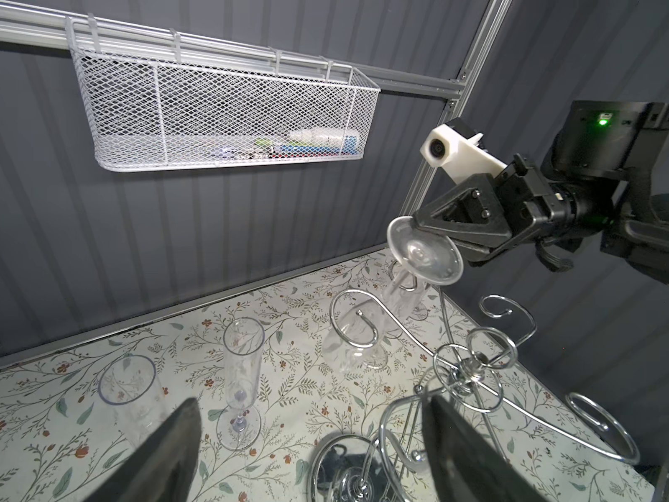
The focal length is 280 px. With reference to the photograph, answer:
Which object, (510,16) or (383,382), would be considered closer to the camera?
(383,382)

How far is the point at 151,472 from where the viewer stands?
6.3 centimetres

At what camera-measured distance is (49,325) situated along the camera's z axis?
470 mm

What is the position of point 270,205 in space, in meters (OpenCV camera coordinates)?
(-0.144, -0.094, 0.615)

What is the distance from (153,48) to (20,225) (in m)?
0.30

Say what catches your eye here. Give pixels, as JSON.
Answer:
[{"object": "rack", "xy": [471, 373]}]

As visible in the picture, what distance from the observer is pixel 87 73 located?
0.24m

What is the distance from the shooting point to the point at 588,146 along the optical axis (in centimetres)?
26.6

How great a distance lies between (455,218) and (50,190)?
52.9 cm

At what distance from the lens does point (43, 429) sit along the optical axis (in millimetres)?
380

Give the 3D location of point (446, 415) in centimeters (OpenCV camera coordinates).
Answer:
(3.1, 4.4, 8.3)

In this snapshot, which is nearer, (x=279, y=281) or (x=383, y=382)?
(x=383, y=382)

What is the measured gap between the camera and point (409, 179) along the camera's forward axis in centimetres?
87.0

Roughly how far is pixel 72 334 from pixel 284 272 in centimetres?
46.9

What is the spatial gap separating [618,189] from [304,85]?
0.37 metres

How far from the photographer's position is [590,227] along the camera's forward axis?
29.5 centimetres

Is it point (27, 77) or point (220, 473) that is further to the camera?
point (220, 473)

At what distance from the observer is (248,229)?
0.62 meters
